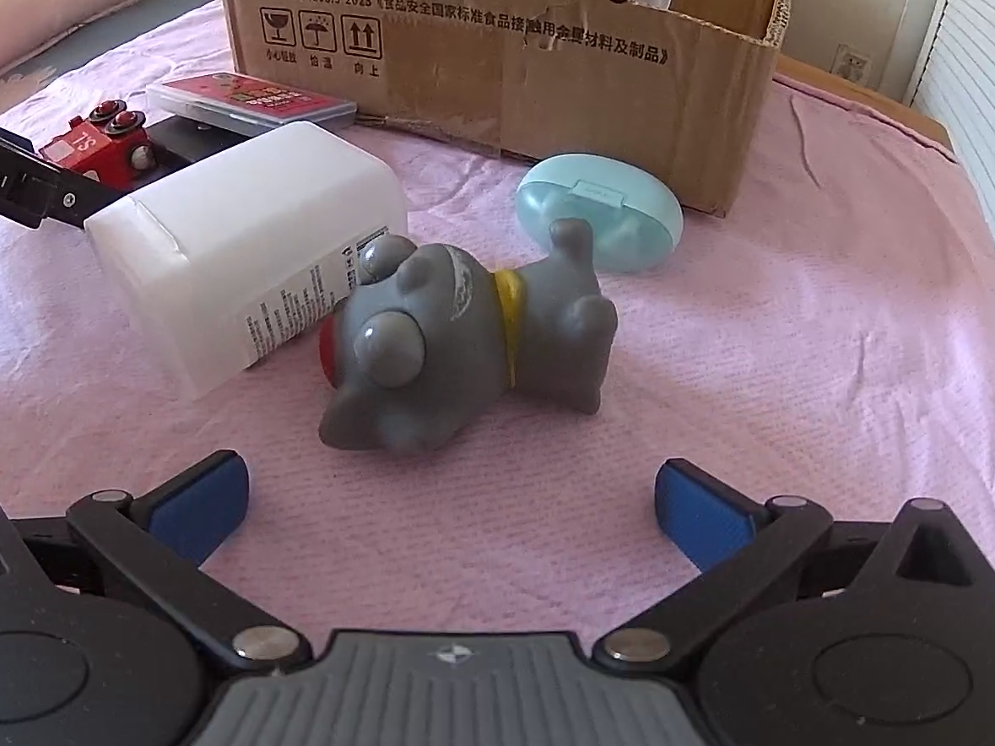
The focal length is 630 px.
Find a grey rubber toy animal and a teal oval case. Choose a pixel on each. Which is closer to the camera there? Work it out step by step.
Grey rubber toy animal: pixel (434, 336), depth ≈ 13.8 cm
Teal oval case: pixel (635, 218), depth ≈ 19.9 cm
Depths: 13.8 < 19.9
Answer: grey rubber toy animal
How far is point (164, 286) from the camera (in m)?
0.145
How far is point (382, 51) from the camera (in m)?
0.248
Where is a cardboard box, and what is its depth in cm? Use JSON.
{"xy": [369, 13], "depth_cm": 23.8}
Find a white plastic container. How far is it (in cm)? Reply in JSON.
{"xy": [232, 252], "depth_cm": 15.5}
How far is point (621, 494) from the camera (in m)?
0.150
